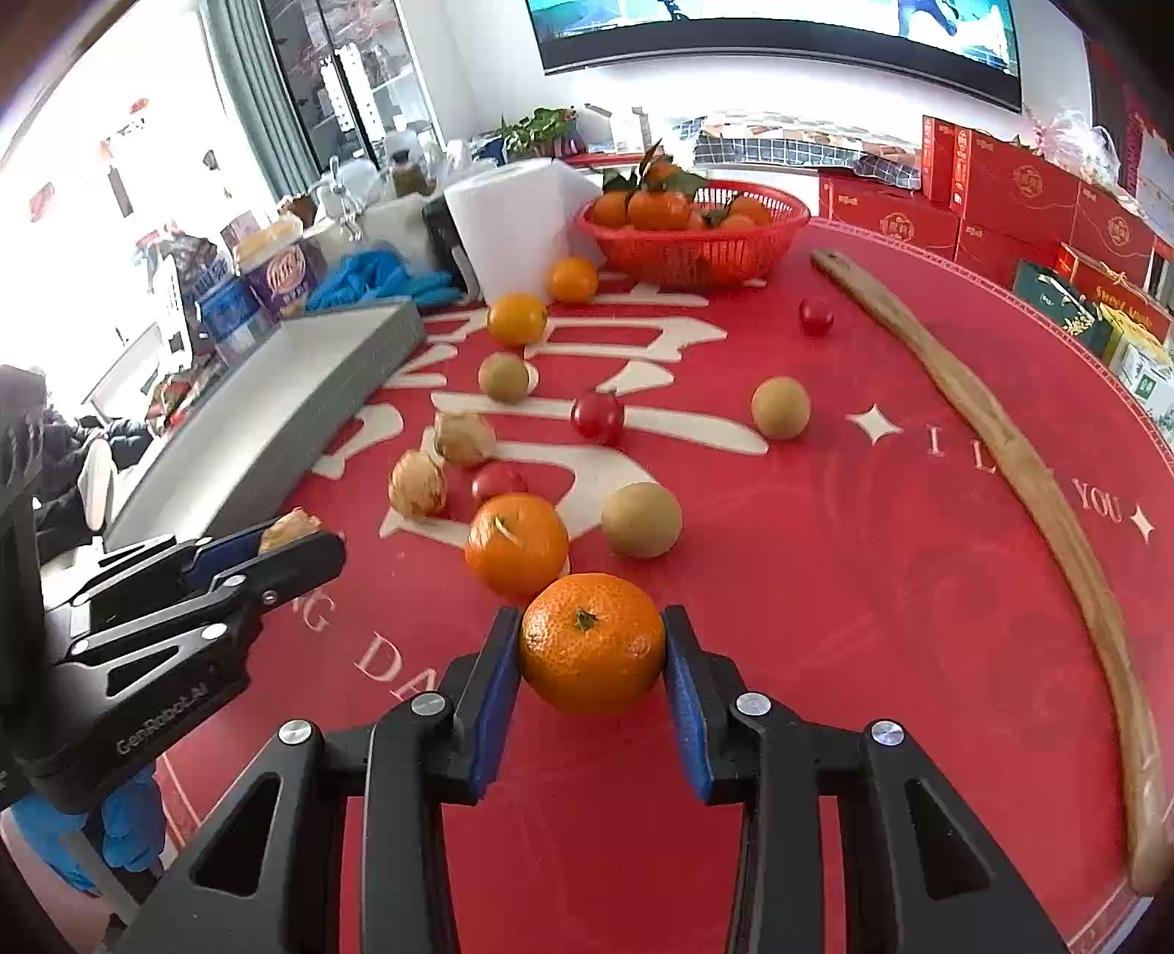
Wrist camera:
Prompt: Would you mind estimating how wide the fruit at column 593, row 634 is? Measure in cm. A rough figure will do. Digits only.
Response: 3

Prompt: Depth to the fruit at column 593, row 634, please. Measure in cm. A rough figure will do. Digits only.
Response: 10

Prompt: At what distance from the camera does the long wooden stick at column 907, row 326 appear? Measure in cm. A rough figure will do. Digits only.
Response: 20

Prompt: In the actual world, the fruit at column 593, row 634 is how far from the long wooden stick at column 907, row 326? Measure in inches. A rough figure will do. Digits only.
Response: 10

